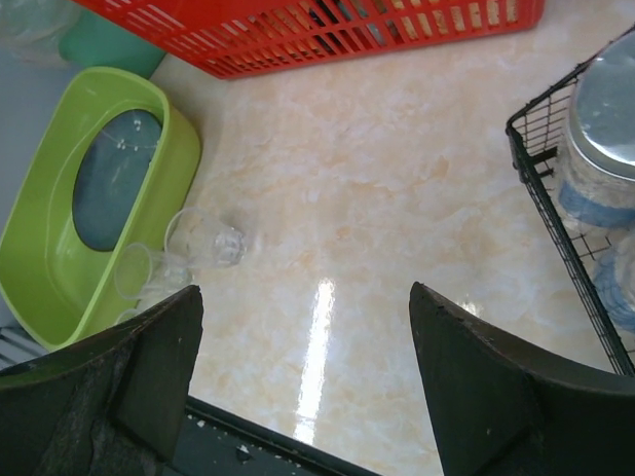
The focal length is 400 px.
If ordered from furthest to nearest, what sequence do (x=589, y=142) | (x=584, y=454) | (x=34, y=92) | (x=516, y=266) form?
(x=34, y=92) → (x=516, y=266) → (x=589, y=142) → (x=584, y=454)

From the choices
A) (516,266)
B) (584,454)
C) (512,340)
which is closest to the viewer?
(584,454)

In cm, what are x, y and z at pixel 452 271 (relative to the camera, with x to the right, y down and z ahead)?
(11.7, 2.9, 34.7)

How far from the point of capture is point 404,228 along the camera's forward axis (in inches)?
14.83

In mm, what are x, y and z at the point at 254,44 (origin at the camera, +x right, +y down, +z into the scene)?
(-67, -206, 427)

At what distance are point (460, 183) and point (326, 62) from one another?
213 millimetres

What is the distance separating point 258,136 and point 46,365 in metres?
0.439

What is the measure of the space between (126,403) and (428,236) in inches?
12.36

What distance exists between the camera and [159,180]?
467 mm

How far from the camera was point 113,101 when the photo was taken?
608mm

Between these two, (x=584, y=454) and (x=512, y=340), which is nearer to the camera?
(x=584, y=454)

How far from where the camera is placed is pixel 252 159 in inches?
19.20

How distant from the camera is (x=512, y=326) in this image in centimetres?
31.6

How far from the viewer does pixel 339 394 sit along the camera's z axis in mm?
377

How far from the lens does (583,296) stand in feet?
0.945

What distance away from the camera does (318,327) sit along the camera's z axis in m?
0.401

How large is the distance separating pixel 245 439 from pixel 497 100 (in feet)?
1.352

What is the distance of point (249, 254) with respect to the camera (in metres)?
0.462

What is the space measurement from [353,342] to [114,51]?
0.511 m

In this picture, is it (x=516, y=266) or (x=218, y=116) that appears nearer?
(x=516, y=266)

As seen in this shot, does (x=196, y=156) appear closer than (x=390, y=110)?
No

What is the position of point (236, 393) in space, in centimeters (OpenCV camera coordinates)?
(-8.7, 16.8, 43.4)

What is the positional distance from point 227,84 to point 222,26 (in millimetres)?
139
